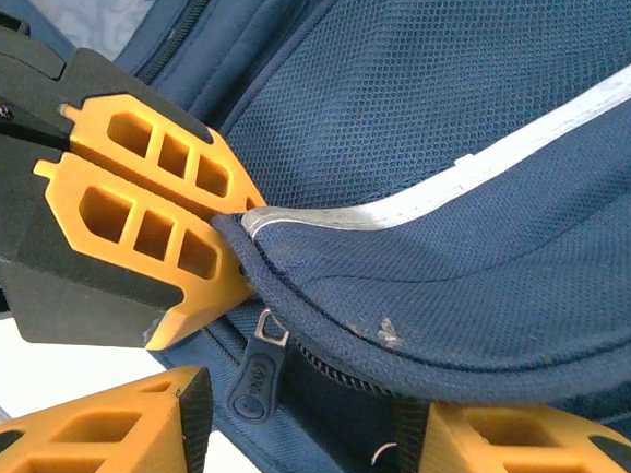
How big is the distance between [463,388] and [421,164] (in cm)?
7.7

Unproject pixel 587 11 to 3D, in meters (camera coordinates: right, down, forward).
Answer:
(0.078, -0.065, 0.122)

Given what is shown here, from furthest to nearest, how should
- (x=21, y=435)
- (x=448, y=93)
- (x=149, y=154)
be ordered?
(x=448, y=93)
(x=149, y=154)
(x=21, y=435)

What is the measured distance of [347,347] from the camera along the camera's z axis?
0.247ft

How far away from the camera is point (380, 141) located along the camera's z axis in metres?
0.132

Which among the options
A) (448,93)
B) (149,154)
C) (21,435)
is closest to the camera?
(21,435)

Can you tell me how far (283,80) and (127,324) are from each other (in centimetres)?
9.6

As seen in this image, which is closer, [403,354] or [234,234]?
[403,354]

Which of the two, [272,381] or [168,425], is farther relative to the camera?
[272,381]

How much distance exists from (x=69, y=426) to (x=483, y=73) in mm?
135

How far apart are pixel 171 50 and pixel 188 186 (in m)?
0.116

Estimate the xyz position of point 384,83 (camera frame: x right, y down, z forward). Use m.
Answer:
(0.022, -0.048, 0.134)

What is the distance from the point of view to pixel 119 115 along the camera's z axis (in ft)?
0.311

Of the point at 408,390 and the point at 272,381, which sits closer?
the point at 408,390

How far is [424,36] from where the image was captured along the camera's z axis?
0.132 m

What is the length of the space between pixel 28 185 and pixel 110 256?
0.020 meters

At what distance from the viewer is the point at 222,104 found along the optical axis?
176 millimetres

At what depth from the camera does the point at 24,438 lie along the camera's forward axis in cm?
6.2

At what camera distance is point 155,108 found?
10.2 centimetres

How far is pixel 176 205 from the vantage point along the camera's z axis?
0.095 m

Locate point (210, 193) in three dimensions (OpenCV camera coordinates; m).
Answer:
(-0.026, -0.010, 0.104)

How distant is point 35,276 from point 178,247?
27mm

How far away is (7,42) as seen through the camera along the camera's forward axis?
0.285 feet
